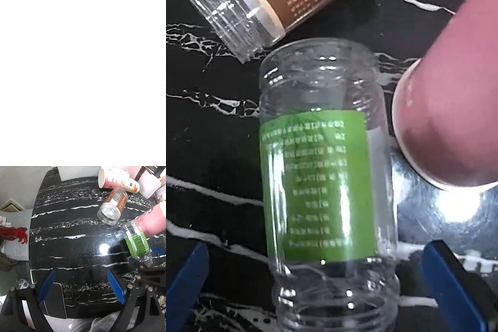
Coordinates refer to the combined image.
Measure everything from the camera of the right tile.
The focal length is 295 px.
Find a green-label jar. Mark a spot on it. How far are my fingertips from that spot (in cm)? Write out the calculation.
Where the fingertips would meet: pixel (317, 240), depth ~ 12.9 cm
Green-label jar: pixel (326, 192), depth ~ 10.6 cm
Forward = object depth - fingertip depth = 10.6 - 12.9 = -2.3 cm
Right of the fingertips ~ 0.3 cm
Down from the fingertips ~ -2.4 cm
Total distance = sqrt(forward**2 + right**2 + down**2) = sqrt((-2.3)**2 + 0.3**2 + (-2.4)**2) = 3.3 cm
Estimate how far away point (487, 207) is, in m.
0.153
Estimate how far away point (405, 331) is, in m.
0.149
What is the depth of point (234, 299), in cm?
16.2
